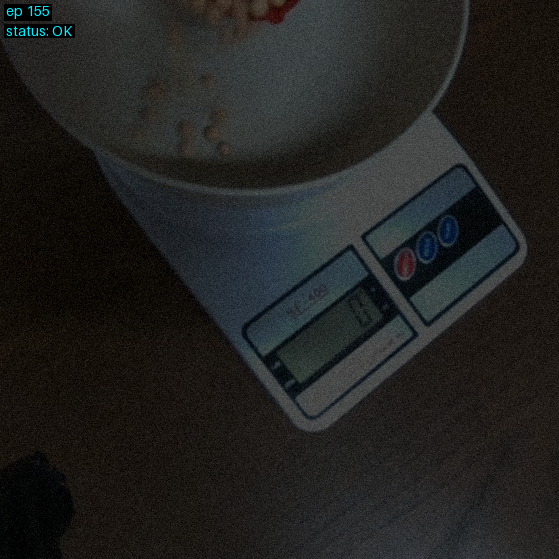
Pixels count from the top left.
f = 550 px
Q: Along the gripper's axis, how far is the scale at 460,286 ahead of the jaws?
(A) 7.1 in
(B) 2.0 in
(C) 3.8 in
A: A
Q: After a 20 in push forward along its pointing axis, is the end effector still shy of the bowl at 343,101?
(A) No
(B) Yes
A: A
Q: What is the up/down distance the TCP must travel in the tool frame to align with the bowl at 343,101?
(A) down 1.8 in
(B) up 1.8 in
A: B
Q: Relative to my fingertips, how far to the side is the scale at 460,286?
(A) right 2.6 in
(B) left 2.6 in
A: A
